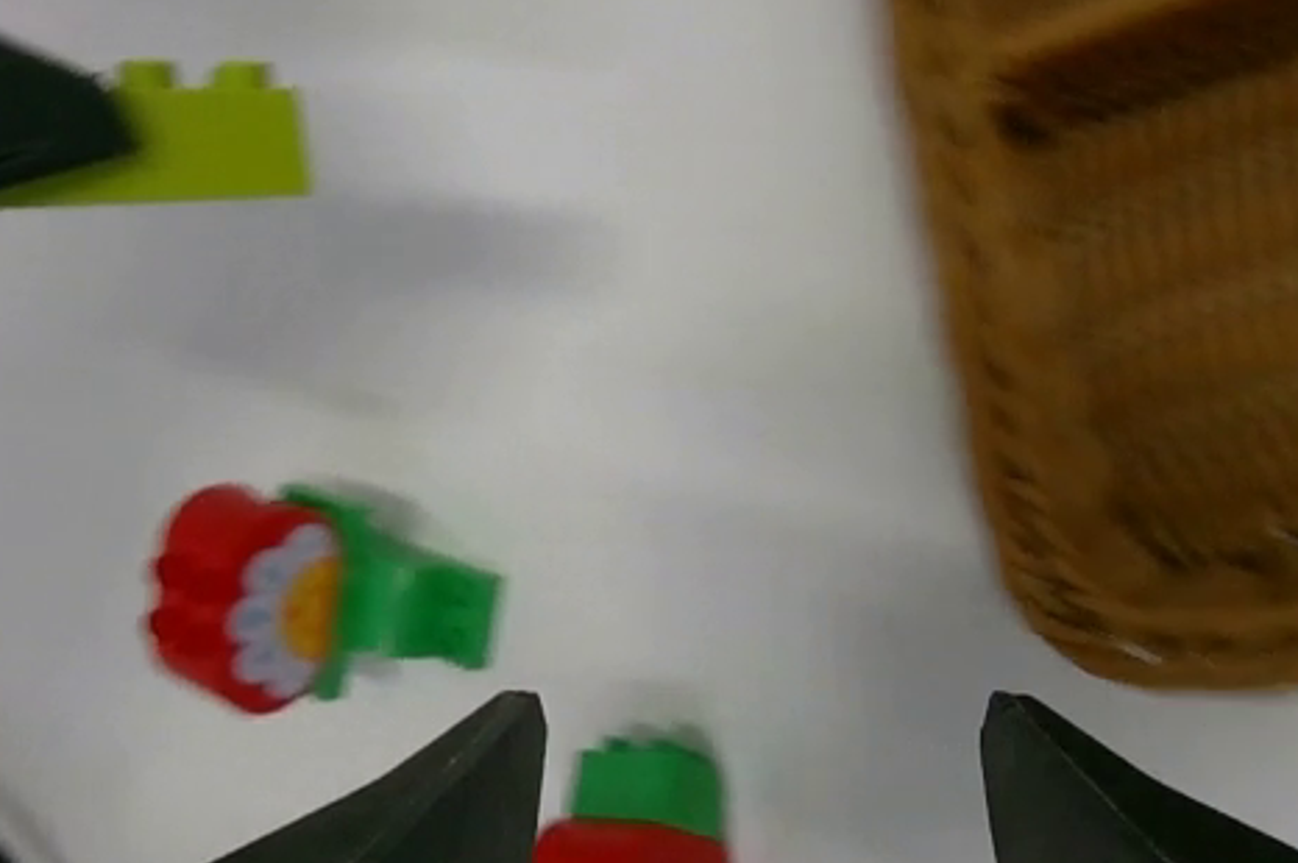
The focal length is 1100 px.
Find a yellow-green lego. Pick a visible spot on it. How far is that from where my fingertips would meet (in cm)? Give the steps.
Where the fingertips would meet: pixel (759, 718), depth ≈ 14.9 cm
Yellow-green lego: pixel (224, 140), depth ≈ 19.6 cm
Ahead = object depth - fingertip depth = 19.6 - 14.9 = 4.7 cm
Right of the fingertips ≈ -9.8 cm
Down from the fingertips ≈ -9.7 cm
Distance = sqrt(ahead^2 + right^2 + down^2) = sqrt(4.7^2 + (-9.8)^2 + (-9.7)^2) = 14.6 cm
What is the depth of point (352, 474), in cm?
37.8
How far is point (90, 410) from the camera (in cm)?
44.5
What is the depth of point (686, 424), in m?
0.315
